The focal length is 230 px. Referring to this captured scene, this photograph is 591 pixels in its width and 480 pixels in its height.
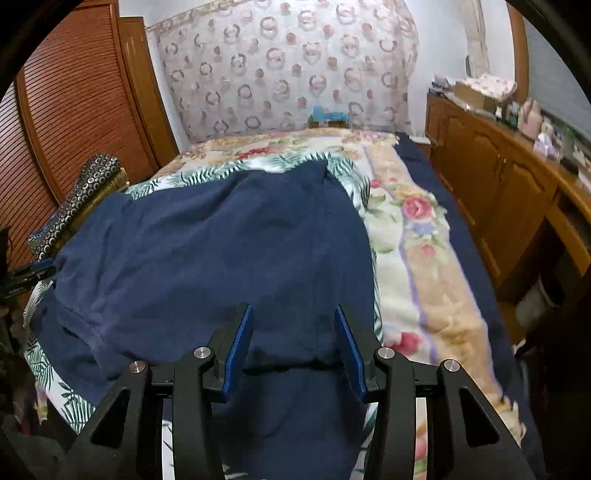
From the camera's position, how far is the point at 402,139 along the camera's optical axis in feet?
3.74

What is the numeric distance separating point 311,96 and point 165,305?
6.486 ft

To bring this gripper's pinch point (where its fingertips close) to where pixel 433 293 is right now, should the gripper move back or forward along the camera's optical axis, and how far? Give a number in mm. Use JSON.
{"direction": "forward", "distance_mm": 344}

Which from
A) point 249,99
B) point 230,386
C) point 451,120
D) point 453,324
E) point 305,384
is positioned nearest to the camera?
point 230,386

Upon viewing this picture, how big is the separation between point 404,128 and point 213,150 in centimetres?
151.2

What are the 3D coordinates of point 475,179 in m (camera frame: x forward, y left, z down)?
(0.996, -1.042, -0.437)

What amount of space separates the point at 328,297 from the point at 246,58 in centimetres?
207.9

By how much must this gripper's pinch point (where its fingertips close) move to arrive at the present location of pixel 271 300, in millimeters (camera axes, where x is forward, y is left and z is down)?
(7, 15, -10)

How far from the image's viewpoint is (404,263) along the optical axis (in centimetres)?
54.7

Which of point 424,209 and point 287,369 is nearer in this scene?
point 287,369

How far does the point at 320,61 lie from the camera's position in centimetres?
135.3

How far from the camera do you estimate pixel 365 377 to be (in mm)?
67

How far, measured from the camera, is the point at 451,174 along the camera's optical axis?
129.5 cm

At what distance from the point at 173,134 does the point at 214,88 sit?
26.06 inches

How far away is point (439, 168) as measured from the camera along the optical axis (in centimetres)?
149.2

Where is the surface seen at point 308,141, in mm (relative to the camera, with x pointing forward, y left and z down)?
(1181, -78, -627)

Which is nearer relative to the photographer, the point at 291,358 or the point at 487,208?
the point at 291,358

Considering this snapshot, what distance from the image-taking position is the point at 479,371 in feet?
1.02

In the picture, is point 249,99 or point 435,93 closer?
point 435,93

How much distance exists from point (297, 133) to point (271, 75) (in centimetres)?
76.6

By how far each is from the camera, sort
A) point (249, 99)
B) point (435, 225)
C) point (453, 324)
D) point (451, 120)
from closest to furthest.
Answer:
point (453, 324) < point (435, 225) < point (451, 120) < point (249, 99)

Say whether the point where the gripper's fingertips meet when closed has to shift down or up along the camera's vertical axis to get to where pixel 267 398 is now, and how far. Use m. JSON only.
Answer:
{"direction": "down", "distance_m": 0.036}

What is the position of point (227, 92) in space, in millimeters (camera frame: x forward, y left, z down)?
(1608, 581, -1410)

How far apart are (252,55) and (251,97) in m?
0.39

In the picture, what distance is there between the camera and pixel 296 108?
5.497 feet

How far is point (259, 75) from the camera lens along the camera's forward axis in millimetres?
1482

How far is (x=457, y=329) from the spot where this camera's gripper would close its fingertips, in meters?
0.45
